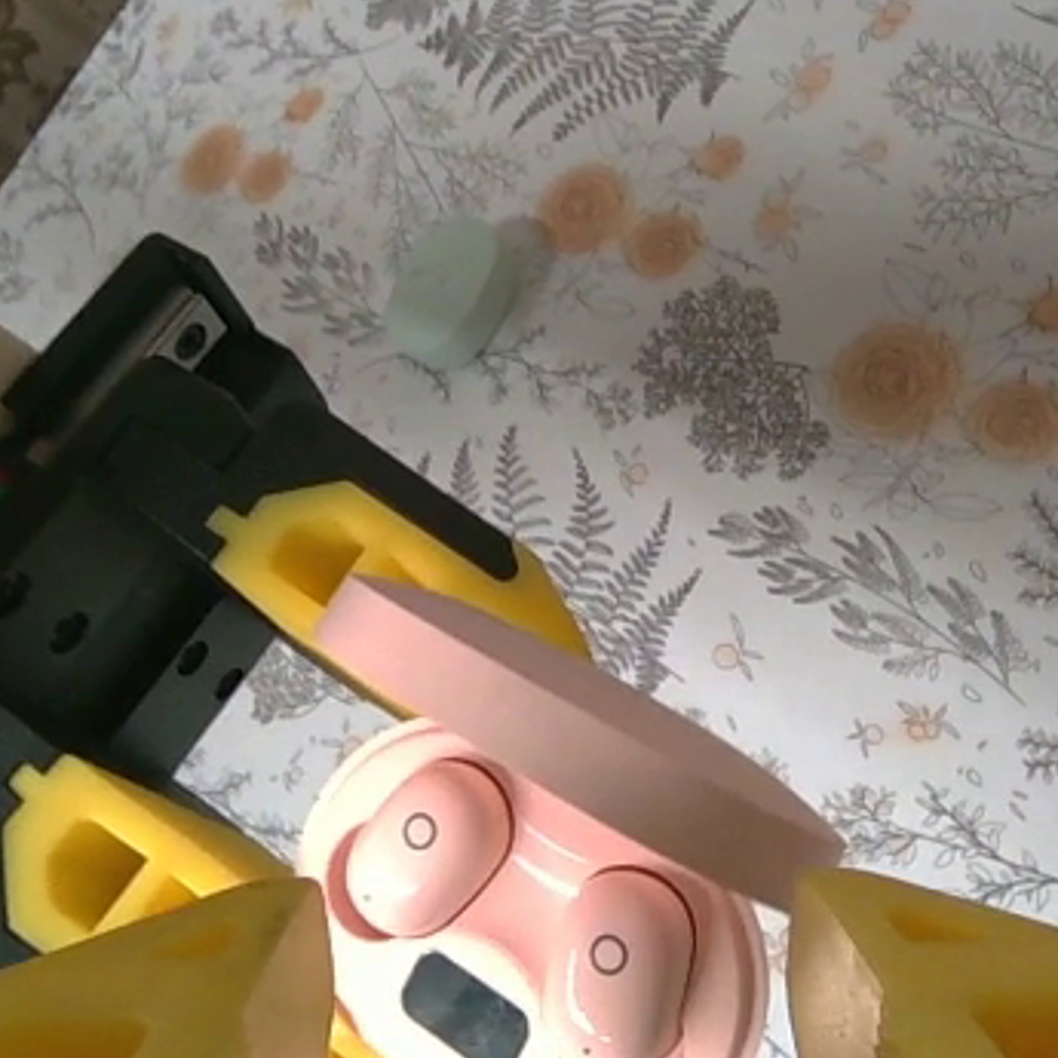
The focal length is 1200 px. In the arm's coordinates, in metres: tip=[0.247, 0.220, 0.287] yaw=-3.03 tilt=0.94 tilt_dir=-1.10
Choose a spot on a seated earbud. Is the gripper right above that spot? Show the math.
Seated earbud: pixel (430, 847)
Going straight down, the gripper lands at: (731, 943)
Error right in the picture ≈ -0.030 m
Error up in the picture ≈ 0.011 m
Picture right, in the arm's axes = (cos(yaw), sin(yaw)) = (cos(-3.03), sin(-3.03)) = (-0.994, -0.111)
Picture up, in the arm's axes = (-sin(yaw), cos(yaw)) = (0.111, -0.994)
Move = error right × picture right + error up × picture up = -0.030 × (-0.994, -0.111) + 0.011 × (0.111, -0.994) = (0.031, -0.008) m
New position = tip + move = (0.247, 0.220) + (0.031, -0.008) = (0.278, 0.212) m
Distance to move = √(0.031² + (-0.008)²) = 0.032 m
Lined up (within 0.02 m)? 0.032 ≥ 0.02, so no
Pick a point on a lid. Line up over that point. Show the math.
Lid: pixel (541, 709)
Going straight down, the gripper lands at: (731, 943)
Error right in the picture ≈ -0.005 m
Error up in the picture ≈ 0.020 m
Picture right, in the arm's axes = (cos(yaw), sin(yaw)) = (cos(-3.03), sin(-3.03)) = (-0.994, -0.111)
Picture up, in the arm's axes = (-sin(yaw), cos(yaw)) = (0.111, -0.994)
Move = error right × picture right + error up × picture up = -0.005 × (-0.994, -0.111) + 0.020 × (0.111, -0.994) = (0.007, -0.019) m
New position = tip + move = (0.247, 0.220) + (0.007, -0.019) = (0.254, 0.201) m
Distance to move = √(0.007² + (-0.019)²) = 0.02025 m
Lined up before moving (within 0.02 m)? 0.02025 ≥ 0.02, so no
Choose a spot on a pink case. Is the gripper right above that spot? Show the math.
Pink case: pixel (608, 777)
Going straight down, the gripper lands at: (731, 943)
Error right in the picture ≈ 0.001 m
Error up in the picture ≈ 0.013 m
Picture right, in the arm's axes = (cos(yaw), sin(yaw)) = (cos(-3.03), sin(-3.03)) = (-0.994, -0.111)
Picture up, in the arm's axes = (-sin(yaw), cos(yaw)) = (0.111, -0.994)
Move = error right × picture right + error up × picture up = 0.001 × (-0.994, -0.111) + 0.013 × (0.111, -0.994) = (0.000, -0.013) m
New position = tip + move = (0.247, 0.220) + (0.000, -0.013) = (0.247, 0.207) m
Distance to move = √(0.000² + (-0.013)²) = 0.013 m
Lined up (within 0.02 m)? 0.013 < 0.02, so yes
